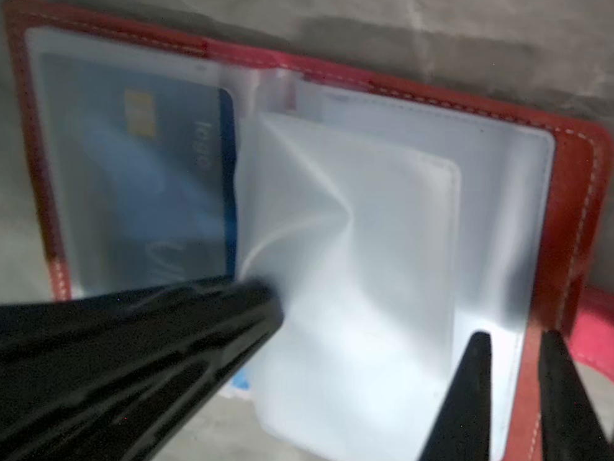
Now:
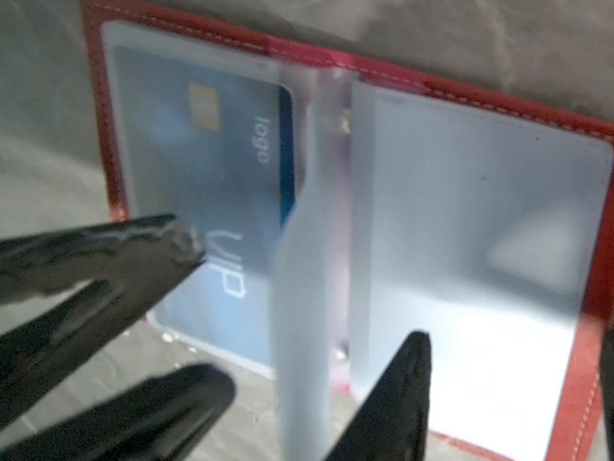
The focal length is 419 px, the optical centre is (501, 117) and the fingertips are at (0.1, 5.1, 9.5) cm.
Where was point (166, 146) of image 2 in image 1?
[100, 156]
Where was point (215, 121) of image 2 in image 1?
[152, 127]
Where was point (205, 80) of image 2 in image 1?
[140, 85]
